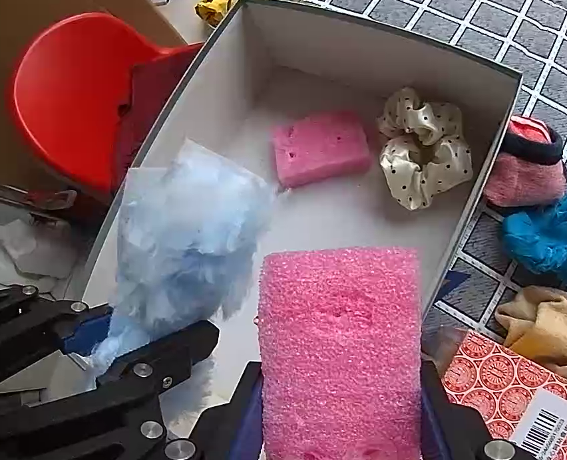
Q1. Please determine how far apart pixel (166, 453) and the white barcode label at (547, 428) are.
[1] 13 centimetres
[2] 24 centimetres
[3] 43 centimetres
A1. 1

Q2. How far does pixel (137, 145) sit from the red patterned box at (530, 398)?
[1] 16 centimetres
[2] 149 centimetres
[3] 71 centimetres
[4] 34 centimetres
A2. 3

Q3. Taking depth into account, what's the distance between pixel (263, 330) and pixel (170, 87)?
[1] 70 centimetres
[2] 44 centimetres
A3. 1

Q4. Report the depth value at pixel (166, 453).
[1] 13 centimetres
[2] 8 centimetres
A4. 2

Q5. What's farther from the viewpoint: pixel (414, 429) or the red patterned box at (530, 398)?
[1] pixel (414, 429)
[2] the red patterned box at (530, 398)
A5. 2

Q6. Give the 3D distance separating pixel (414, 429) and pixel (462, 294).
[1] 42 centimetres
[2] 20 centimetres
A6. 2

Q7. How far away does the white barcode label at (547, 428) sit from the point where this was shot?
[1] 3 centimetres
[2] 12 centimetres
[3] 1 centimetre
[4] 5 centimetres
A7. 2

